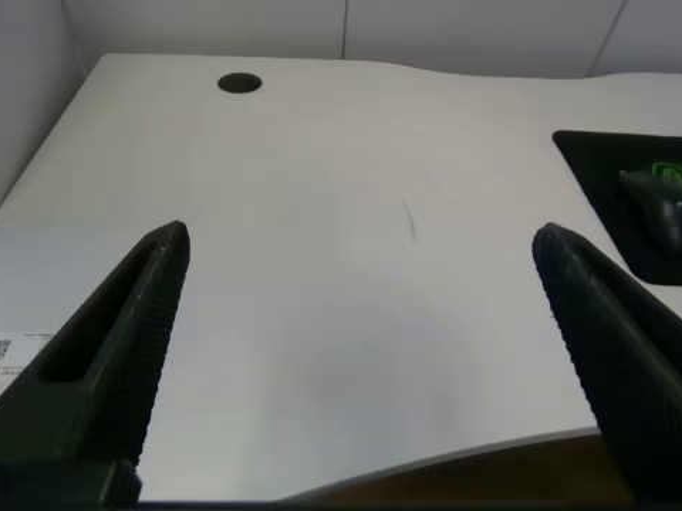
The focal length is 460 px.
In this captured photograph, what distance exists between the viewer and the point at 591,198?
0.495 meters

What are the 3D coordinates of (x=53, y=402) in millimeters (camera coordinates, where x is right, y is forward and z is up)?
(-45, 70, -23)

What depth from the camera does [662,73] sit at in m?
0.762

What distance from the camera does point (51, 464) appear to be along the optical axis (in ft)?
0.202

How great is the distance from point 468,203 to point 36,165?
44.8 centimetres

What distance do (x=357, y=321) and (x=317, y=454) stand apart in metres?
0.107

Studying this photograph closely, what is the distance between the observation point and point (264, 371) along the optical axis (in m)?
0.323

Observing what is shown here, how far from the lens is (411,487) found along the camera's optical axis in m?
0.282

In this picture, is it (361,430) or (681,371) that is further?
(361,430)

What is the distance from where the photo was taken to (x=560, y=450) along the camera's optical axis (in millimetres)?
307

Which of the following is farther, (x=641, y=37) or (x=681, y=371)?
(x=641, y=37)

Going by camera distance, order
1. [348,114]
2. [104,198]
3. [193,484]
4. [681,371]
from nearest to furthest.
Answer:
1. [681,371]
2. [193,484]
3. [104,198]
4. [348,114]

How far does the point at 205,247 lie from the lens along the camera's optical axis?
15.77 inches

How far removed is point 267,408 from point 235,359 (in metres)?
0.044

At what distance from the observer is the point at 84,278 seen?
36.6 cm

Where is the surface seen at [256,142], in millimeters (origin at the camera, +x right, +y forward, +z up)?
(-96, 518, 128)

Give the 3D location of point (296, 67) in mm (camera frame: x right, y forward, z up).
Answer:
(-65, 661, 273)

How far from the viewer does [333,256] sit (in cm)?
40.6

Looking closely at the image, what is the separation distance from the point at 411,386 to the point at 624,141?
0.464 meters

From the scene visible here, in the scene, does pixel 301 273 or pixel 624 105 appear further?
pixel 624 105

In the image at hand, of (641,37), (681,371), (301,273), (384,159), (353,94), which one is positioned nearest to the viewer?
(681,371)

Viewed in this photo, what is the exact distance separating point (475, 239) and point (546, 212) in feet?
0.316

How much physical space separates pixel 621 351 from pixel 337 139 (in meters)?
0.478
